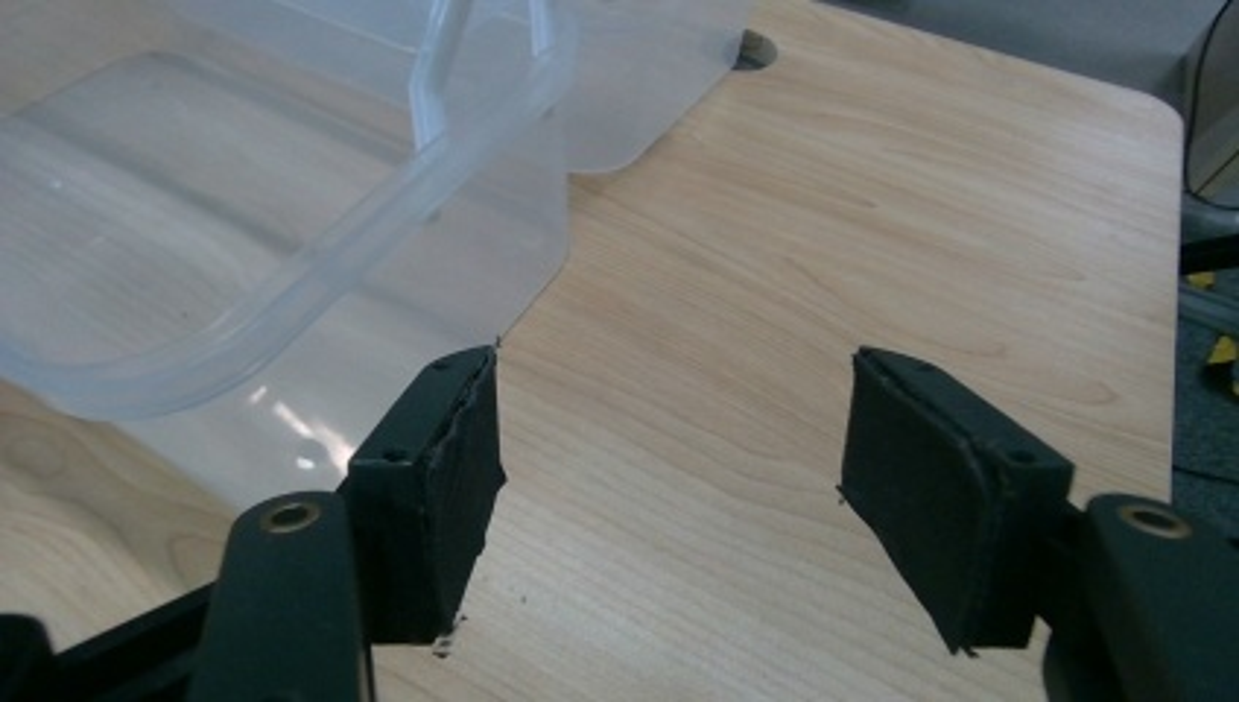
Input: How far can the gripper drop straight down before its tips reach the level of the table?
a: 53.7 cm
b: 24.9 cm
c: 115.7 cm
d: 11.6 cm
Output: d
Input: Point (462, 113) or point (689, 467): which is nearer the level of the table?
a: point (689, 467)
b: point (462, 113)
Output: a
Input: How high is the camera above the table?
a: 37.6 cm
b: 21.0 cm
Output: b
